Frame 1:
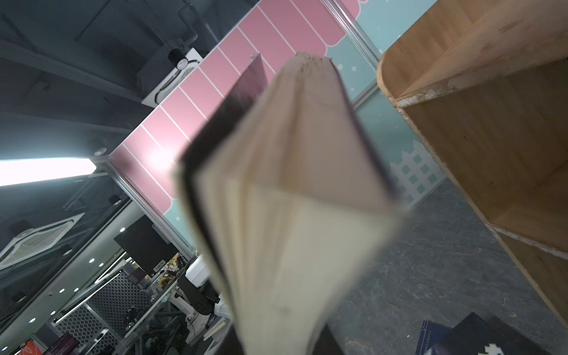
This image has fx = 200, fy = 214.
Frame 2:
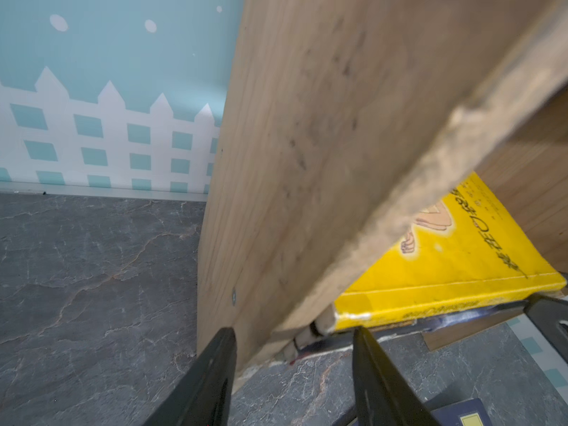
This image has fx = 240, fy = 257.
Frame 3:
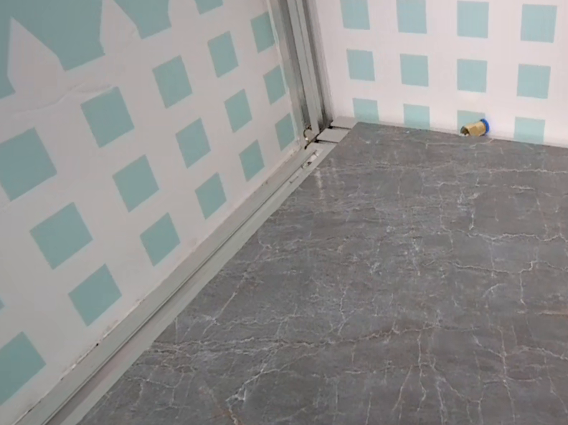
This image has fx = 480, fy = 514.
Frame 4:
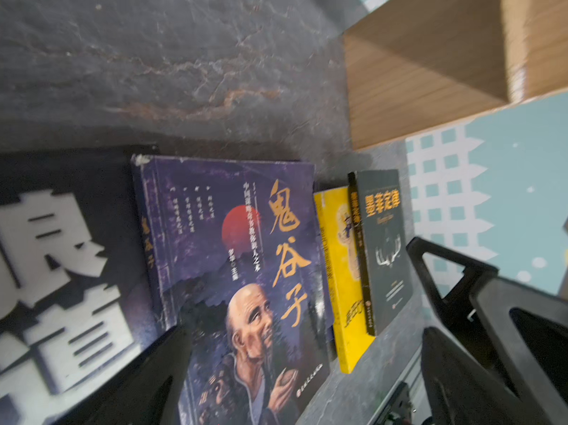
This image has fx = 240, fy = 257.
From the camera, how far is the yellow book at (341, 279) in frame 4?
Roughly 29.4 cm.
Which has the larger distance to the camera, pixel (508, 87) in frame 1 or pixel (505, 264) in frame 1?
Pixel (505, 264) in frame 1.
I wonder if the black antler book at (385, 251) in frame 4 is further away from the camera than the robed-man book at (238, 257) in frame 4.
Yes.
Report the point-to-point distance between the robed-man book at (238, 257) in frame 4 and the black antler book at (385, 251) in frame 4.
Roughly 25.1 cm.
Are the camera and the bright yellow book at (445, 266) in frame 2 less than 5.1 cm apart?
No.
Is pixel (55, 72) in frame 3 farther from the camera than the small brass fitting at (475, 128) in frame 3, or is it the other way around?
The small brass fitting at (475, 128) in frame 3.
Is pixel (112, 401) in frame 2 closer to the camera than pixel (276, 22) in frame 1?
Yes.
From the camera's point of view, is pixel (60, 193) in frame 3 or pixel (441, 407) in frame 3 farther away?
Pixel (60, 193) in frame 3.
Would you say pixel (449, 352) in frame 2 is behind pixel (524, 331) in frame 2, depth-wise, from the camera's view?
No.
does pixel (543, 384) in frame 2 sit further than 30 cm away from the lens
Yes.
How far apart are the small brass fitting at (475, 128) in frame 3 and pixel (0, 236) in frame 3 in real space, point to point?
Roughly 36.5 cm.
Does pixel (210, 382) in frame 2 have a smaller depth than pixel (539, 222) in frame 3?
Yes.
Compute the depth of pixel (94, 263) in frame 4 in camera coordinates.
Roughly 13.3 cm.
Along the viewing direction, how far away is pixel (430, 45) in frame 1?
Roughly 25.3 cm.
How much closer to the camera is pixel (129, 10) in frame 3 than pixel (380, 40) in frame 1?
31.9 cm.
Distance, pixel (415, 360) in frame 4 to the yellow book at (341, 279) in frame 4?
Roughly 36.4 cm.
